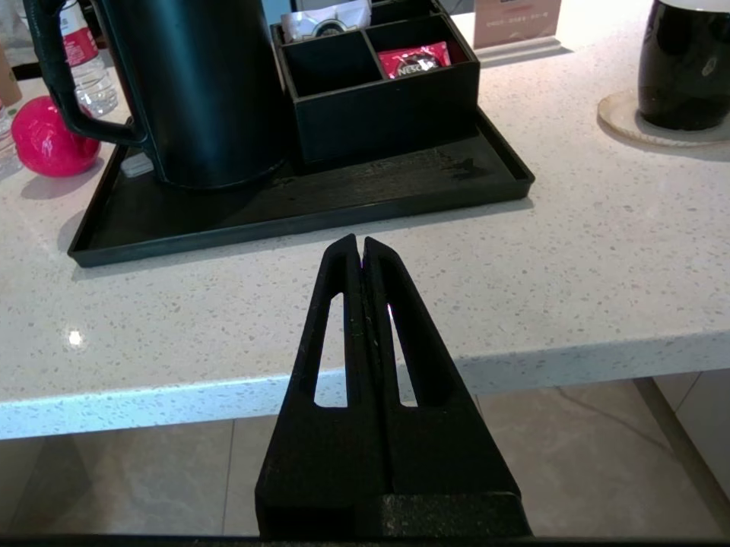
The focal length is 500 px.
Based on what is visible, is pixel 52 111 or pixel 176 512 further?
pixel 176 512

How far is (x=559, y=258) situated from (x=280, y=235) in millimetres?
200

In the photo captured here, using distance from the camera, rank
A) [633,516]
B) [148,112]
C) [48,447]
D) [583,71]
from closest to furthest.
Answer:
[148,112] < [583,71] < [633,516] < [48,447]

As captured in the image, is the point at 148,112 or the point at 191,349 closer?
the point at 191,349

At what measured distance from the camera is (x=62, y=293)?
0.353 m

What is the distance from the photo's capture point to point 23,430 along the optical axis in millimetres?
301

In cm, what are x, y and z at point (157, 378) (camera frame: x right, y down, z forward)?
(-12.8, 6.5, 29.1)

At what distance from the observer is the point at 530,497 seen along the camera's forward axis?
98.8 centimetres

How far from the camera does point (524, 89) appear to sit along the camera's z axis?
534mm

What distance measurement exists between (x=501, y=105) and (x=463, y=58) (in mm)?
82

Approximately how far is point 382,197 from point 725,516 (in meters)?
0.973

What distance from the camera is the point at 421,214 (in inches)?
15.31

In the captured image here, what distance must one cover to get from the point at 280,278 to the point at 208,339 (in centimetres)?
6.8

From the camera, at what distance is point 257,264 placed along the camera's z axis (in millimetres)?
361

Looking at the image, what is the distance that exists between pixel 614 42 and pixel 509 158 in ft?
0.985

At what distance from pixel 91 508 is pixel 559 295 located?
1.101 m

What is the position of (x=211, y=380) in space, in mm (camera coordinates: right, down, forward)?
(-92, 64, 289)

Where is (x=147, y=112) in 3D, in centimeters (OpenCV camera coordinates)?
(-17.8, -13.3, 38.8)

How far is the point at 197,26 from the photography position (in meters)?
0.349

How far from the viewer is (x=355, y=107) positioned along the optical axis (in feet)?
1.406

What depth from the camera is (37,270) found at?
1.233 feet

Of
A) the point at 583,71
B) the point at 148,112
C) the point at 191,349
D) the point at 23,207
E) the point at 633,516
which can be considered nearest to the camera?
the point at 191,349

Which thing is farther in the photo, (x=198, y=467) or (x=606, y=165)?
(x=198, y=467)
